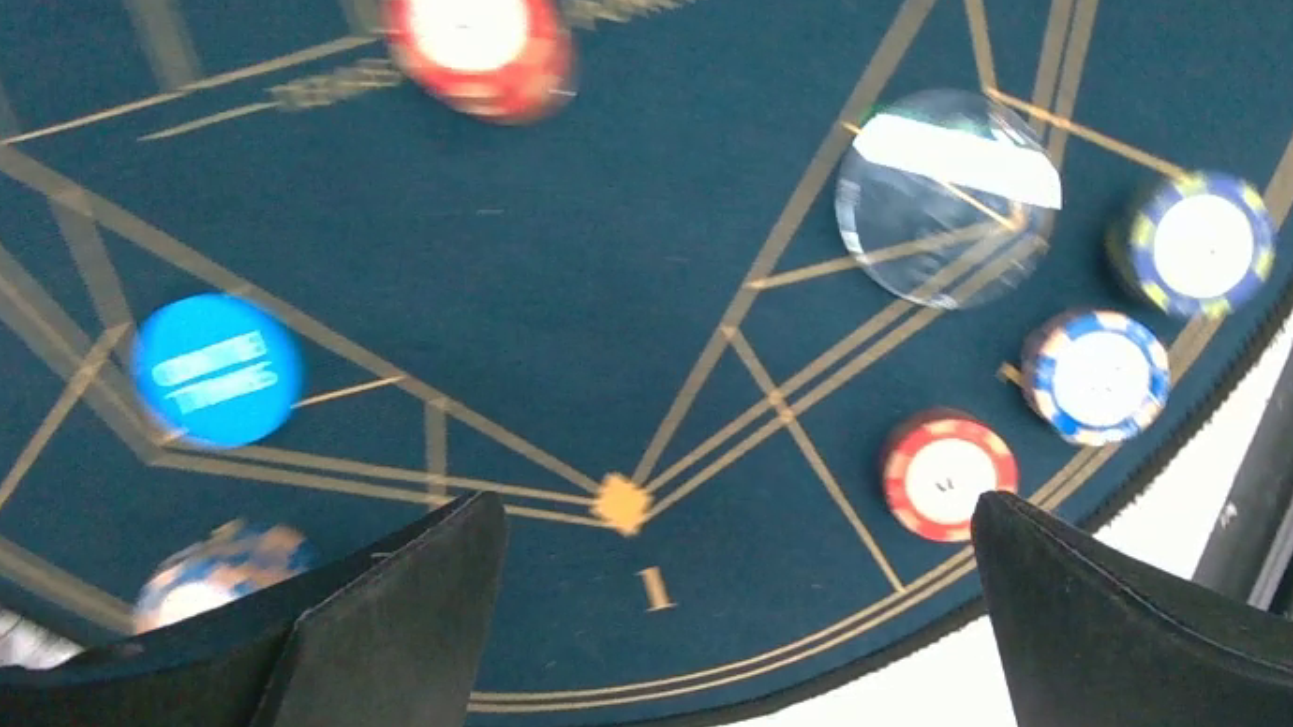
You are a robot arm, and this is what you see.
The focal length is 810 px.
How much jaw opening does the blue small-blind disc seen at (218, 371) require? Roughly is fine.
5cm.
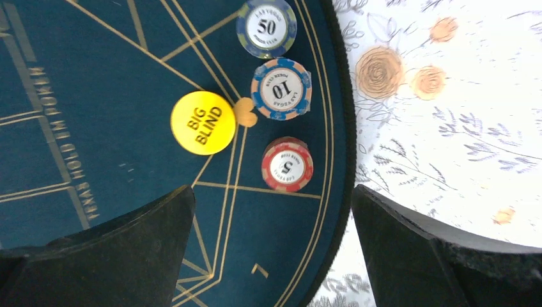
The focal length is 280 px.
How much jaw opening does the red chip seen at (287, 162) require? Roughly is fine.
4cm.
